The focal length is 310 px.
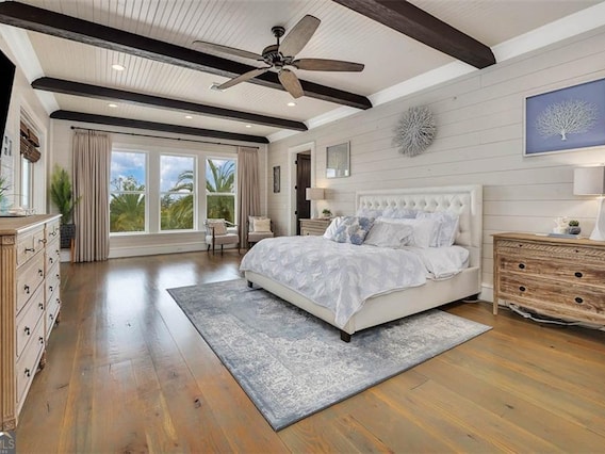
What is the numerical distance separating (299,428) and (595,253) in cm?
272

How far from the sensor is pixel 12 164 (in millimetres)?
3165

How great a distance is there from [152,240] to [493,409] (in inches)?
267

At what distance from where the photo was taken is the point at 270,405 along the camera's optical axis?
1.74m

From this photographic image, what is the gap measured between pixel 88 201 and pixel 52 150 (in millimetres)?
1091

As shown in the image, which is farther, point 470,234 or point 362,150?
point 362,150

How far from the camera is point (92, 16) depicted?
2.77 m

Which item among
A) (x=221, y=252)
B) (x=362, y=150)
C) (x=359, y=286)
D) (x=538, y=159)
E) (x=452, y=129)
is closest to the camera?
(x=359, y=286)

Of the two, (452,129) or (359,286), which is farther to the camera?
(452,129)

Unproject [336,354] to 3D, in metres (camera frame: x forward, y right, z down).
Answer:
(2.36, 0.25, 0.96)

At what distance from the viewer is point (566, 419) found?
1710mm

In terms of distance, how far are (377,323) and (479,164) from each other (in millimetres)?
2335

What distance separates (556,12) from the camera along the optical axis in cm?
293

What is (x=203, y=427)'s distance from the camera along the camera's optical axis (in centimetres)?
156

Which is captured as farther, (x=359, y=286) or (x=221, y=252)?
(x=221, y=252)

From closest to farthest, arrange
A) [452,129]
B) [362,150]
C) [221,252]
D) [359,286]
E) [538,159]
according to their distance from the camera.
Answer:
1. [359,286]
2. [538,159]
3. [452,129]
4. [362,150]
5. [221,252]

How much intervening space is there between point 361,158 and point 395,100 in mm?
1028

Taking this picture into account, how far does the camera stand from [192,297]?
367 cm

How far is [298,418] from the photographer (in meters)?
1.64

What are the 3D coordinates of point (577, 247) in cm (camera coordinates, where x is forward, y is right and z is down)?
(270, 230, 17)

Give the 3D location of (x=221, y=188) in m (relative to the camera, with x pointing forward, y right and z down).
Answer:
(7.74, -2.07, -0.98)

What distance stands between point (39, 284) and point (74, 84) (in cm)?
360

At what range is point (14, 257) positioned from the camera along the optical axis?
139 centimetres
